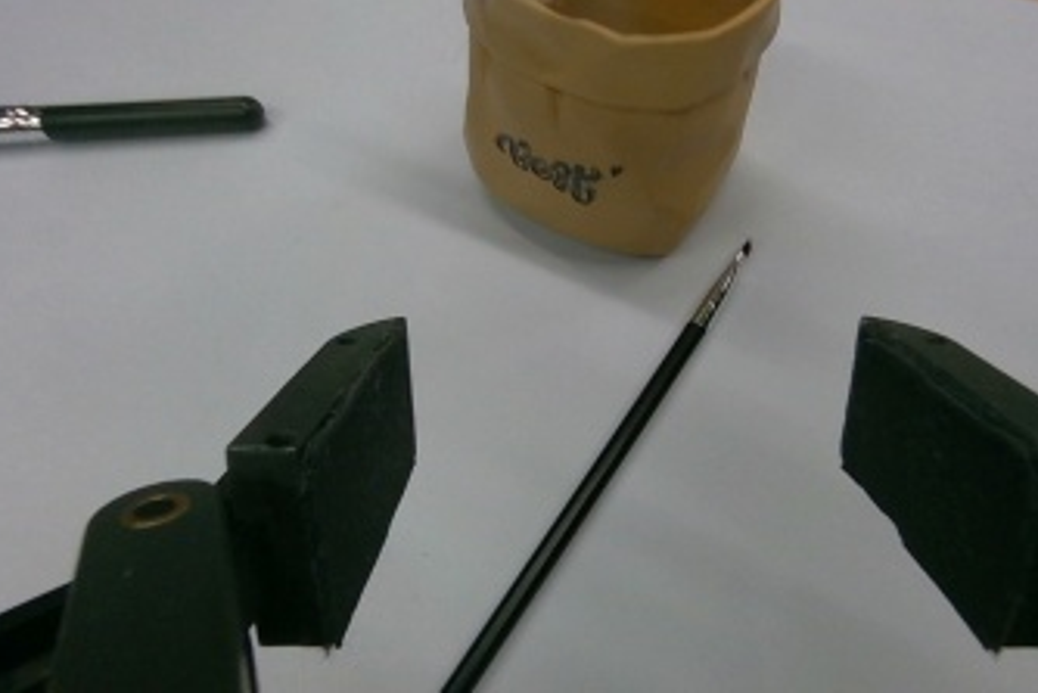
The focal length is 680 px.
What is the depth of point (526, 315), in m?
0.195
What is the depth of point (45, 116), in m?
0.230
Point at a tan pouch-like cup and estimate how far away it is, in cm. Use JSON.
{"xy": [613, 69], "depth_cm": 14.7}
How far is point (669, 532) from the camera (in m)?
0.162
